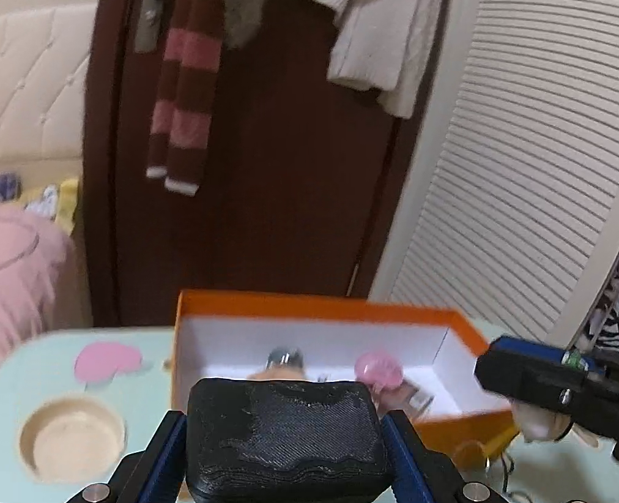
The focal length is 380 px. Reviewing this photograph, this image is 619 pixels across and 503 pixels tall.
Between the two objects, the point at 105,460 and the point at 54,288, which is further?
the point at 54,288

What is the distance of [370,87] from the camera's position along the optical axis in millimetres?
818

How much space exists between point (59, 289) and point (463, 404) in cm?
59.4

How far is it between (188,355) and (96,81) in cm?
65.4

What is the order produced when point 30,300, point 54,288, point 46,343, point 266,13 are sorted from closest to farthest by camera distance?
point 46,343
point 30,300
point 54,288
point 266,13

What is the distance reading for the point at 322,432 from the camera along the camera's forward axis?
0.304 ft

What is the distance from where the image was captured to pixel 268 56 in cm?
73.8

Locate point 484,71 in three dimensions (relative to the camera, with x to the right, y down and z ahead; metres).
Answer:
(0.422, -0.454, 0.772)

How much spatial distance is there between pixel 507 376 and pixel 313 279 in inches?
37.19

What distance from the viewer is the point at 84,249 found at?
2.493 ft

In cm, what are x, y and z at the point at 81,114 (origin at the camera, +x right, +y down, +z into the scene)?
(-45.7, -30.8, 64.4)

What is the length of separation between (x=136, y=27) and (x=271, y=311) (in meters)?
0.695

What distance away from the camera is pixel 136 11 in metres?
0.595

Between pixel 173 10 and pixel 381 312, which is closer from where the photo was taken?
pixel 381 312

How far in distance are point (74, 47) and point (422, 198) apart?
35.91 inches

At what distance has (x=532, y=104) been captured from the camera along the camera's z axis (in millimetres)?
660

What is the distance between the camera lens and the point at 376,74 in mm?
760

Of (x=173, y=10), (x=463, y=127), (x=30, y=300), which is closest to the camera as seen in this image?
(x=30, y=300)

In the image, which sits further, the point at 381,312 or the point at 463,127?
the point at 463,127

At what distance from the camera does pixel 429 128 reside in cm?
92.8

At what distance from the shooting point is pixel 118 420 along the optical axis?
207mm

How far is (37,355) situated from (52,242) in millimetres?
396

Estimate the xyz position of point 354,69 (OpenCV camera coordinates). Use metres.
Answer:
(0.101, -0.402, 0.756)
